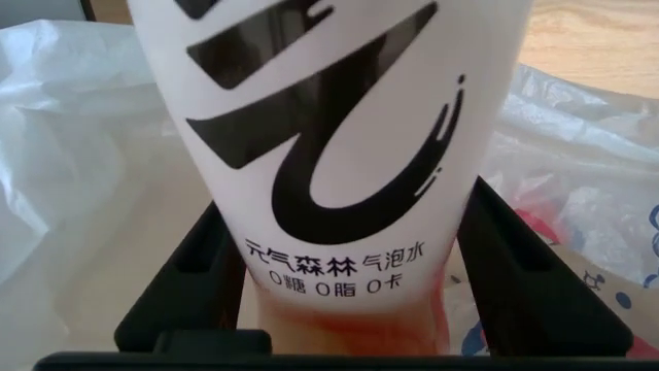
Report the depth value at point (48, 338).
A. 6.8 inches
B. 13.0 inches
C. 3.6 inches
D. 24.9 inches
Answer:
A.
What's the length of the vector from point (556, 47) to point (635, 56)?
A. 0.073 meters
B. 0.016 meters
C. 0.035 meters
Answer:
A.
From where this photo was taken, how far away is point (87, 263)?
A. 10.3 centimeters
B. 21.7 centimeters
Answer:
B.
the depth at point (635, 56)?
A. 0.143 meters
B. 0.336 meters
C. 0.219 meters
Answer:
B.
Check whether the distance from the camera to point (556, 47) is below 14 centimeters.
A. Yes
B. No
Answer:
B.
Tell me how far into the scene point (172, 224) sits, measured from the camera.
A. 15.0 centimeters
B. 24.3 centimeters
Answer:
B.
